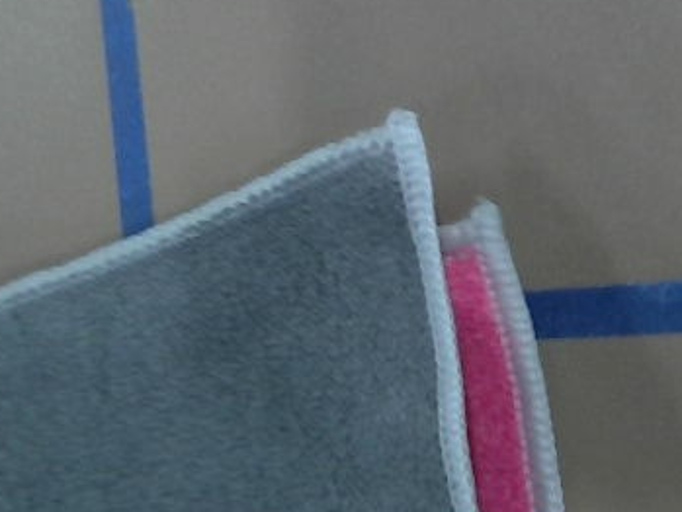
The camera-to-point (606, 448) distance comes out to 7 inches.
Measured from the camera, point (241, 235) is 8 inches away.
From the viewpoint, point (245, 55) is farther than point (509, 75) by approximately 1 inch.
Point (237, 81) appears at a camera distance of 8 inches.
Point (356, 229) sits 7 inches from the camera.
